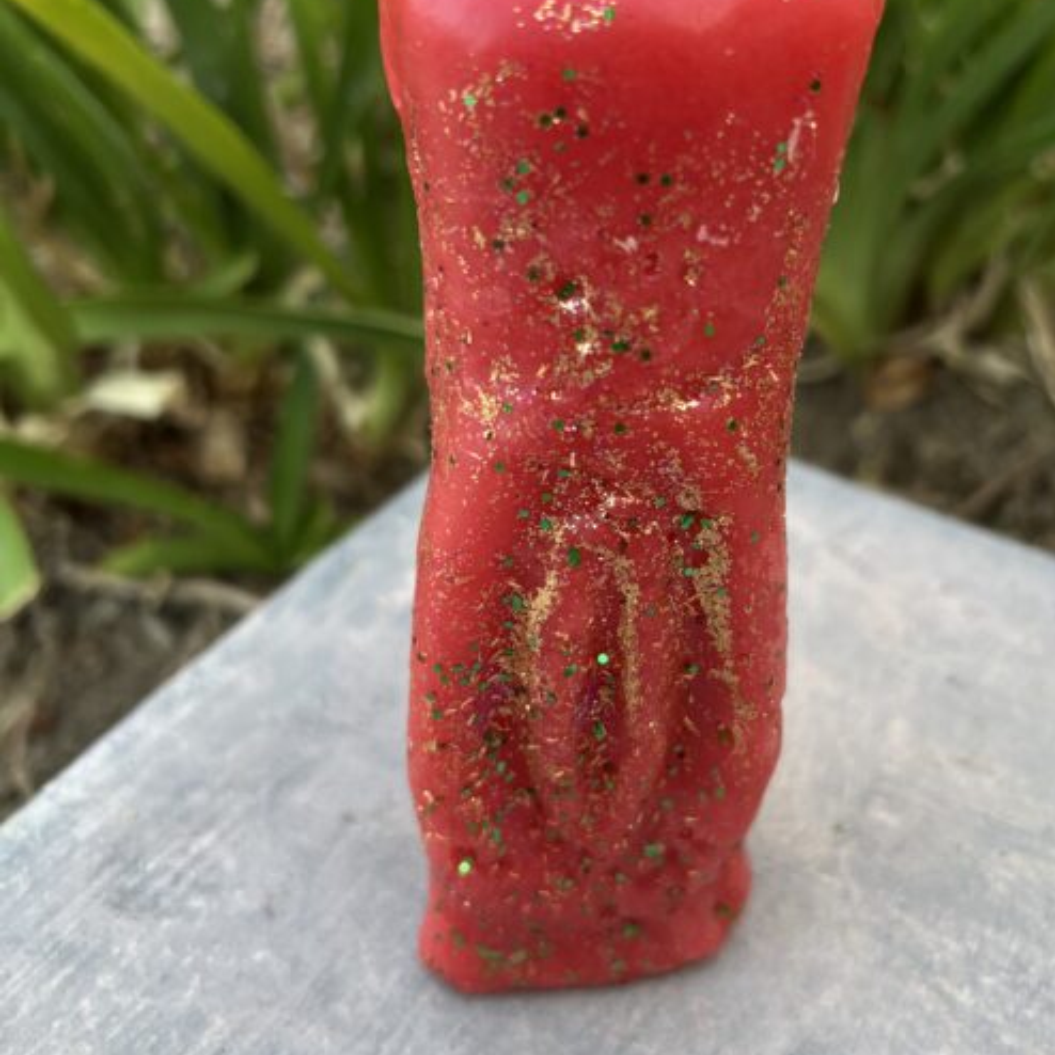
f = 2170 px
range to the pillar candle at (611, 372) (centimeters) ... 30.6
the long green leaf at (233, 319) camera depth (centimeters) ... 46.3
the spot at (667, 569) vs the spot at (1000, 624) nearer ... spot at (667, 569)
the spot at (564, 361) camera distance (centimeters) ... 30.6
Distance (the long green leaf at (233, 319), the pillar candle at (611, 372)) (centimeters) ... 17.8
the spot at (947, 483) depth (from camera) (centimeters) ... 55.8
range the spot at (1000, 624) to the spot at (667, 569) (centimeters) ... 13.6
